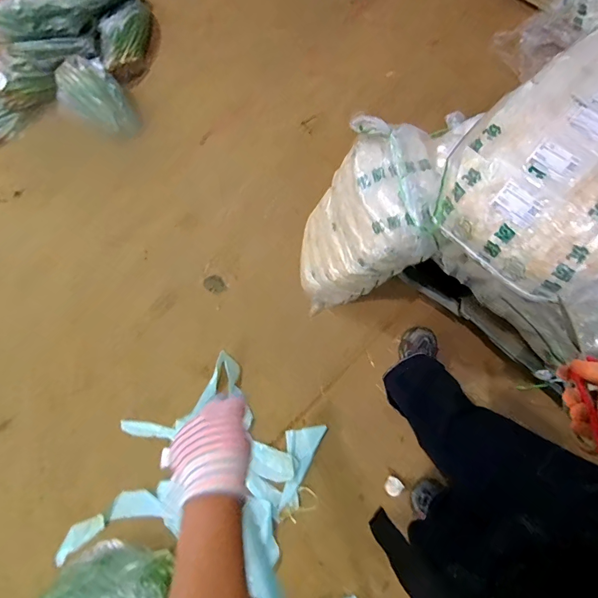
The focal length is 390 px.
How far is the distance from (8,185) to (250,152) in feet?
3.439

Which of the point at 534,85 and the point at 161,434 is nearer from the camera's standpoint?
the point at 534,85

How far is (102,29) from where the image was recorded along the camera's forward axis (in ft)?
5.246

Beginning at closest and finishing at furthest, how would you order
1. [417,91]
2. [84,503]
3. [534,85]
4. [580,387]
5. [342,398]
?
[580,387], [534,85], [342,398], [84,503], [417,91]

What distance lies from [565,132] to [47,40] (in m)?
1.985

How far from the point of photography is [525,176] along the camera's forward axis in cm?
61.0

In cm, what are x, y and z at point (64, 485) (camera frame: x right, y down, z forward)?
(-78.9, 62.7, 145.5)

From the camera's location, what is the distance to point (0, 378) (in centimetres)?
157.3

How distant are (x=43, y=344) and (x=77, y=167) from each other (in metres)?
0.730

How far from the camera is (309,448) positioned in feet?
4.098

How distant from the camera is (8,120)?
182.1 cm

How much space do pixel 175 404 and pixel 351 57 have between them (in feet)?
5.151

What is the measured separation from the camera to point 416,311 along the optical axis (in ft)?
4.041

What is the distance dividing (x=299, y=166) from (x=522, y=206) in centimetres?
119.0

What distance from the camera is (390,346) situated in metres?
1.244

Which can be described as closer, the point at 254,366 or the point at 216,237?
the point at 254,366

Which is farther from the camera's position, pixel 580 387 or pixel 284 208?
pixel 284 208

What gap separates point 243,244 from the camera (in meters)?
1.601

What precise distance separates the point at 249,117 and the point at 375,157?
40.38 inches

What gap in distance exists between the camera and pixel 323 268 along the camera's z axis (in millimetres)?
1105

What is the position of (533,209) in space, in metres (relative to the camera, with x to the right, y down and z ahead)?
(0.389, -0.149, 0.607)

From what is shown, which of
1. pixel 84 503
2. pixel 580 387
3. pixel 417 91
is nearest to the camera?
pixel 580 387

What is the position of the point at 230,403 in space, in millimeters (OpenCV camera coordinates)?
(-71, 112, 439)
